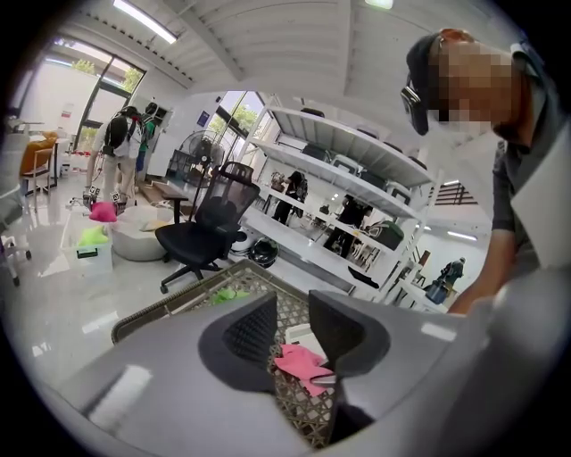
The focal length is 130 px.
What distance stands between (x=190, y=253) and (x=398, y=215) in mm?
2009

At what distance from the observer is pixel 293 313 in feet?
1.59

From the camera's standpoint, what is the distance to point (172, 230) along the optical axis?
2.803 feet

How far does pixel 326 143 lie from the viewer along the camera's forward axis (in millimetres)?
1462

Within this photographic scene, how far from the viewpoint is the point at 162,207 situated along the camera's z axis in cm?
163.7

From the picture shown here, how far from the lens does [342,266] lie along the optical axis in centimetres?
135.0

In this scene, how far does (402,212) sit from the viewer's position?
1.07 metres

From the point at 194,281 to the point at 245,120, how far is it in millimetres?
6363

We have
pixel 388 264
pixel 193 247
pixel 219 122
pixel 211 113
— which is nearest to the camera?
pixel 193 247

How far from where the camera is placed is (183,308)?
0.29 metres

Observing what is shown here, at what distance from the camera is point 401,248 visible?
48.72 inches

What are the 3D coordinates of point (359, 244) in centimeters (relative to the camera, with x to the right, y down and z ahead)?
(213.6, 53.9, 362.1)

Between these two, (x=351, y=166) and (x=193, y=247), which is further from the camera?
(x=351, y=166)

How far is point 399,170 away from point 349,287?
5.340 ft

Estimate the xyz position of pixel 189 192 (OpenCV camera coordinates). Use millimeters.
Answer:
(-2337, -804, 2764)

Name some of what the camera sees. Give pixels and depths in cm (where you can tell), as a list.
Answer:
- black office chair (207, 234): 106.8 cm
- cloth (301, 363)

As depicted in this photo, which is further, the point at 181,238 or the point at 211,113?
the point at 211,113

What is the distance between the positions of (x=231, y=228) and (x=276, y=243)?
86.7 centimetres
